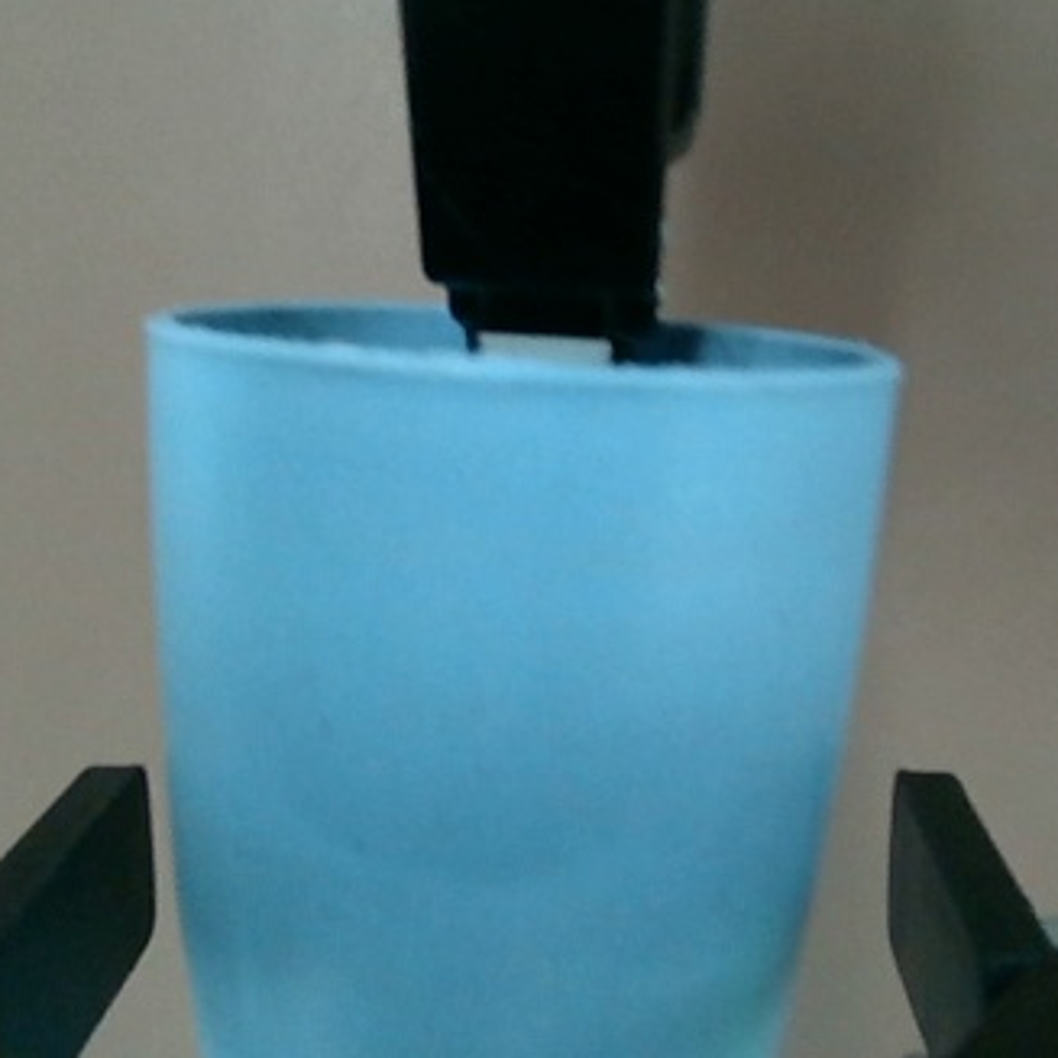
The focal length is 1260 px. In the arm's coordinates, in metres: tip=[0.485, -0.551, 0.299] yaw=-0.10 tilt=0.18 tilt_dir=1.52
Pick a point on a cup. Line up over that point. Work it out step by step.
Cup: at (516, 716)
Going straight down, the gripper lands at: (520, 847)
Gap right in the image ≈ 0.003 m
Gap up in the image ≈ 0.021 m
Image right, in the arm's axes = (cos(yaw), sin(yaw)) = (cos(-0.10), sin(-0.10)) = (0.995, -0.100)
Image up, in the arm's axes = (-sin(yaw), cos(yaw)) = (0.100, 0.995)
Move = gap right * image right + gap up * image up = 0.003 * (0.995, -0.100) + 0.021 * (0.100, 0.995) = (0.005, 0.021) m
New position = tip + move = (0.485, -0.551) + (0.005, 0.021) = (0.490, -0.530) m
Distance to move = sqrt(0.005^2 + 0.021^2) = 0.022 m
Lined up before moving (within 0.02 m)? 0.022 >= 0.02, so no
